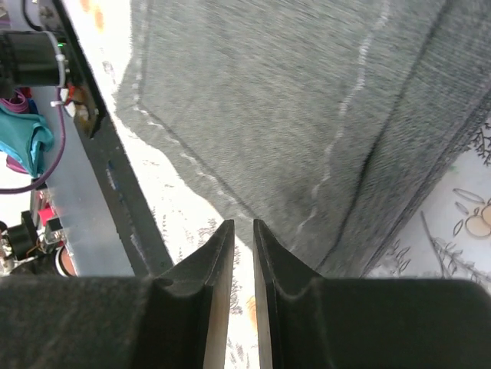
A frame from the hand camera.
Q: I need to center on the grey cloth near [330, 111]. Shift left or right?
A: right
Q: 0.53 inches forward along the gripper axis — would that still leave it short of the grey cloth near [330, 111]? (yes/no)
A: yes
